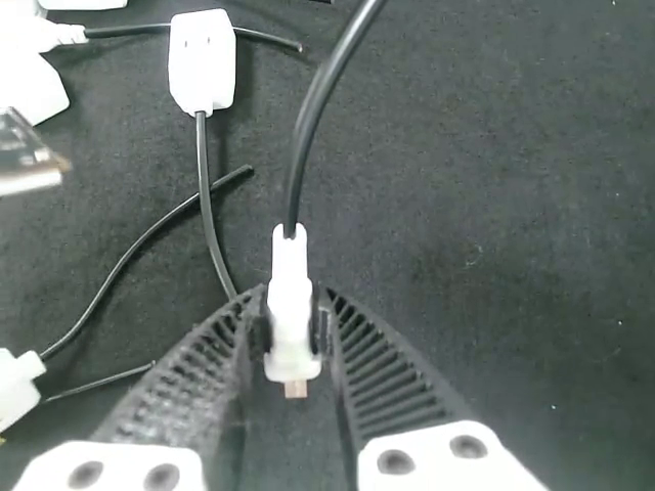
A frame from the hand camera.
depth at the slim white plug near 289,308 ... 12 centimeters
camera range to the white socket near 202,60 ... 22 centimeters
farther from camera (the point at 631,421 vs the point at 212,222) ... the point at 212,222
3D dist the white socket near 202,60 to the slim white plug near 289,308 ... 15 centimeters
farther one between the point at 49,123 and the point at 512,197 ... the point at 49,123
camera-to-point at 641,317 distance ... 18 centimeters
